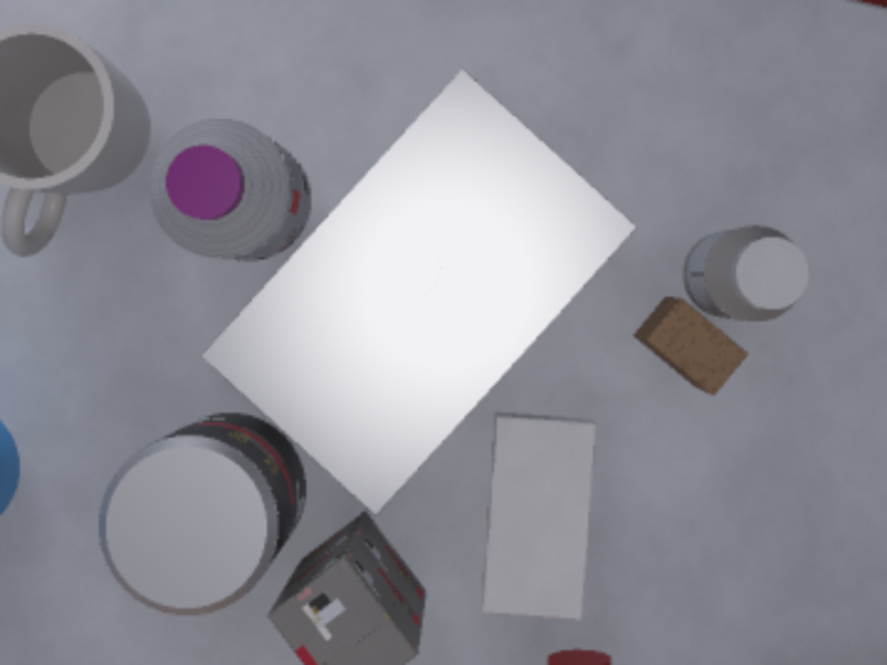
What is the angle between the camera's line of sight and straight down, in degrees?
2 deg
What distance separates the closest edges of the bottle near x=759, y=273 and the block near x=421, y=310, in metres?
0.031 metres
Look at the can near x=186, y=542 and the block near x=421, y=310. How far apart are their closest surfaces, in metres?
0.005 metres
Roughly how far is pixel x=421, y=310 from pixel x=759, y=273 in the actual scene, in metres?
0.162 metres
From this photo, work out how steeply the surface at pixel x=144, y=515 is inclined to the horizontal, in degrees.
0 deg
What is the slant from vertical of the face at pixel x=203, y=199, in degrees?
90 deg
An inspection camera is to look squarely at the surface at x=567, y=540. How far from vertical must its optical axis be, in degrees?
0 deg
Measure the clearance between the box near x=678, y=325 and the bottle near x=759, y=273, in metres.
0.006 metres
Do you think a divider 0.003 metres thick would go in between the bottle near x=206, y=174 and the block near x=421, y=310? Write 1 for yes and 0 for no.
1
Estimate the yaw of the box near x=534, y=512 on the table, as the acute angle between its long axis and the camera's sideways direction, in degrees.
86 deg
